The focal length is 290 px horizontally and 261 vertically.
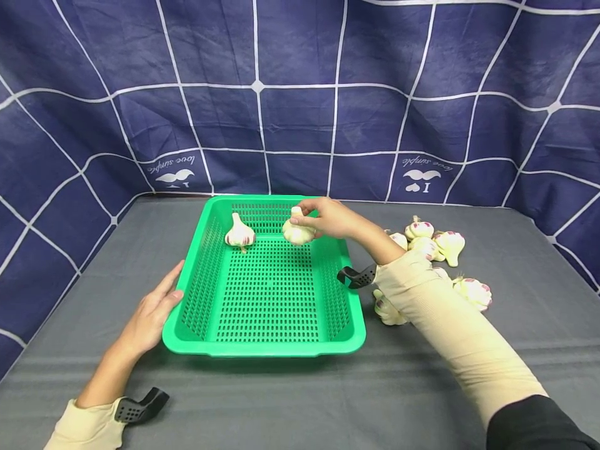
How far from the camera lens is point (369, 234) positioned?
1.354ft

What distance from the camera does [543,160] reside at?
0.633 m

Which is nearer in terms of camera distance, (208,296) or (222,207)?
(208,296)

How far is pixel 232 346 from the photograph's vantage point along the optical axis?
34.9 centimetres

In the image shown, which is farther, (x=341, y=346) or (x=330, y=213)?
(x=330, y=213)

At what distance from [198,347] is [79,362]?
0.749 ft

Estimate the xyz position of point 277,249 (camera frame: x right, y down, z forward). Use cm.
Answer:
(-5.0, 5.8, 62.0)

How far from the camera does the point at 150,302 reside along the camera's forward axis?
390mm

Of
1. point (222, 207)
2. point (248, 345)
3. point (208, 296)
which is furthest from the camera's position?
point (222, 207)

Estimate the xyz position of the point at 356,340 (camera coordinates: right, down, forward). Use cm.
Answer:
(7.3, 16.5, 37.6)

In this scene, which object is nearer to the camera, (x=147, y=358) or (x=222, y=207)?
(x=147, y=358)

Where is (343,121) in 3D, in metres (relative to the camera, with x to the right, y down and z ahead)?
(0.090, -0.239, 0.601)

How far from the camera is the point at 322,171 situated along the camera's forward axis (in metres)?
0.697

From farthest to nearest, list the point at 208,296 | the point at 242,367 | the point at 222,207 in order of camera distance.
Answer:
the point at 222,207 > the point at 208,296 > the point at 242,367

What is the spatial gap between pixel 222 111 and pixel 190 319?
1.453 ft

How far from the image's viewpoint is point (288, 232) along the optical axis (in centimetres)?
49.5

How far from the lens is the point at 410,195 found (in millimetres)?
755

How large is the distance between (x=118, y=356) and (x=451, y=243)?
24.16 inches

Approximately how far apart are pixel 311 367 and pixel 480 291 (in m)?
0.318

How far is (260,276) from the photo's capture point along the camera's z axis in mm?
564

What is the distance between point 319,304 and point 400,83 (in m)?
0.474

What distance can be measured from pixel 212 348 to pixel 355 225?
26.3 centimetres

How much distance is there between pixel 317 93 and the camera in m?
0.554
